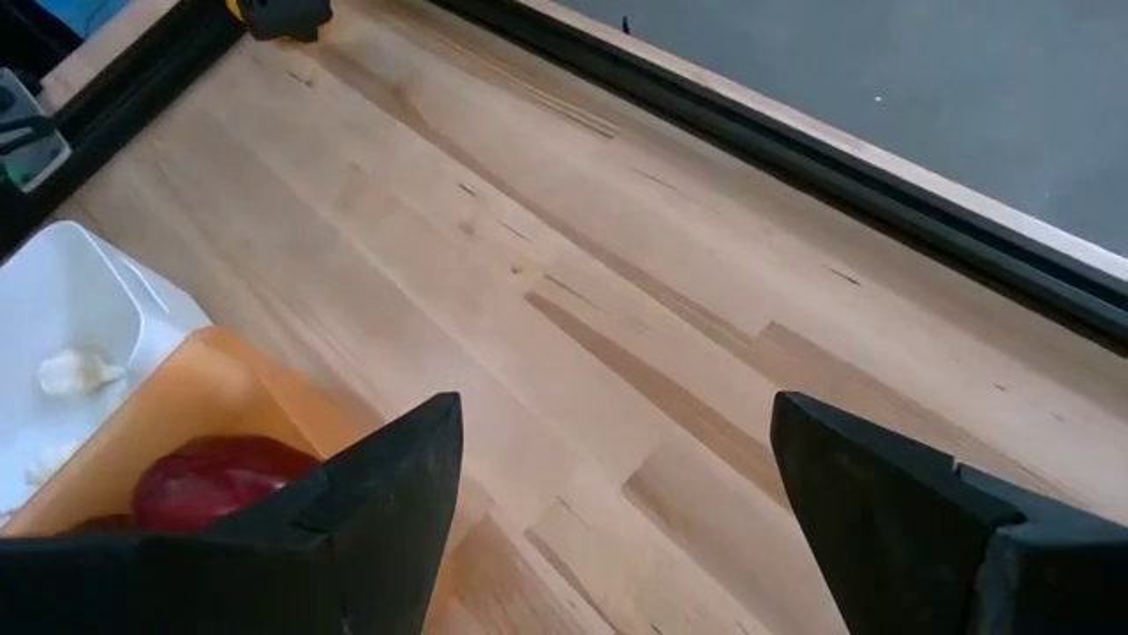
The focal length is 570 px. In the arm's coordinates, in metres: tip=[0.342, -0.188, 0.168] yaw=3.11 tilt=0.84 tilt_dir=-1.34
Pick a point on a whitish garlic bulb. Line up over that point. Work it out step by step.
Whitish garlic bulb: at (76, 373)
Where the gripper would land: (705, 518)
Offset right in the picture: about -0.384 m
Offset up in the picture: about 0.093 m
Picture right, in the arm's axes = (cos(yaw), sin(yaw)) = (cos(3.11), sin(3.11)) = (-1.000, 0.032)
Picture up, in the arm's axes = (-sin(yaw), cos(yaw)) = (-0.032, -1.000)
Move = offset right * picture right + offset up * picture up = -0.384 * (-1.000, 0.032) + 0.093 * (-0.032, -1.000) = (0.381, -0.105) m
Target = tip + move = (0.342, -0.188) + (0.381, -0.105) = (0.723, -0.293) m
Distance to move = sqrt(0.381^2 + (-0.105)^2) = 0.395 m
Lined up to begin with (within 0.02 m)? 0.395 >= 0.02, so no
